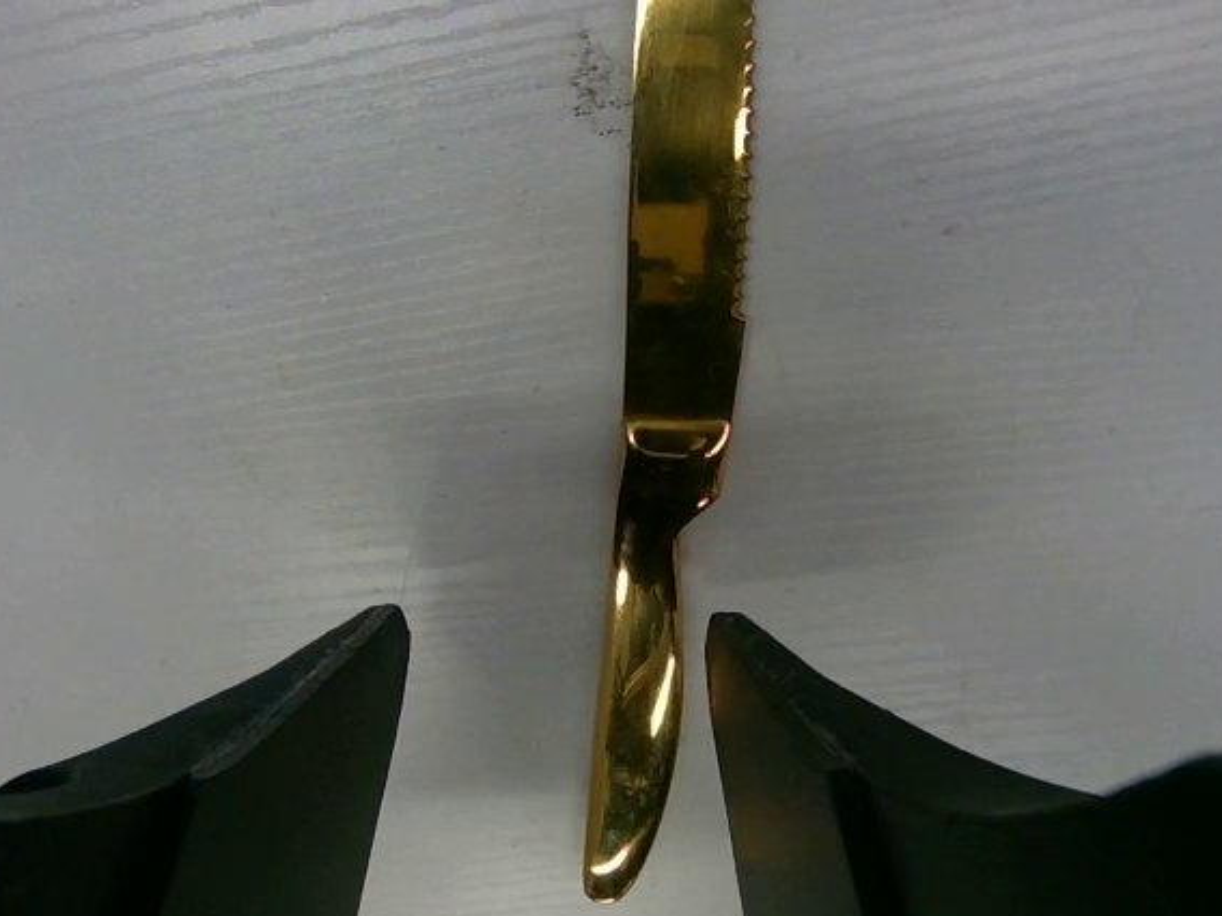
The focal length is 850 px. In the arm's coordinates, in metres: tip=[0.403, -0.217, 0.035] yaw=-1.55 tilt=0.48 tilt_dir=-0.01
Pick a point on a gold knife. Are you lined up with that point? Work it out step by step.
Gold knife: pixel (692, 44)
Where the gripper would land: (556, 593)
Error right in the picture ≈ 0.021 m
Error up in the picture ≈ 0.092 m
Picture right, in the arm's axes = (cos(yaw), sin(yaw)) = (cos(-1.55), sin(-1.55)) = (0.021, -1.000)
Picture up, in the arm's axes = (-sin(yaw), cos(yaw)) = (1.000, 0.021)
Move = error right × picture right + error up × picture up = 0.021 × (0.021, -1.000) + 0.092 × (1.000, 0.021) = (0.092, -0.019) m
Goal = tip + move = (0.403, -0.217) + (0.092, -0.019) = (0.495, -0.236) m
Distance to move = √(0.092² + (-0.019)²) = 0.094 m
Lined up (within 0.02 m)? 0.094 ≥ 0.02, so no
